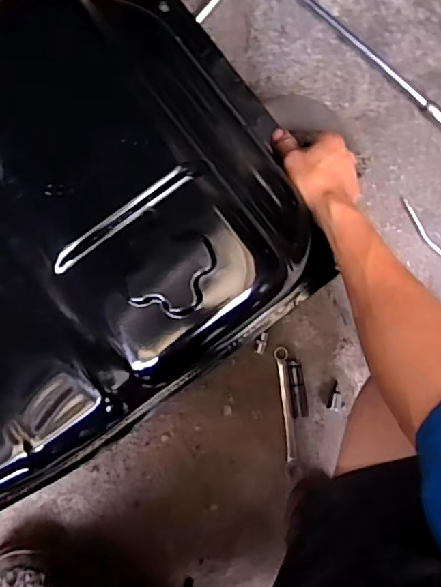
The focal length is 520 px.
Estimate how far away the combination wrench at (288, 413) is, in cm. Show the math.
Edges: (281, 345), (295, 477)
Real span parallel to the image plane ≈ 18.7 cm
Span in pixels = √((295 - 281)² + (477 - 345)²) = 133 px
Distance from the camera = focal length × real span / span in pixels = 520 × 18.7 / 133 = 73.1 cm
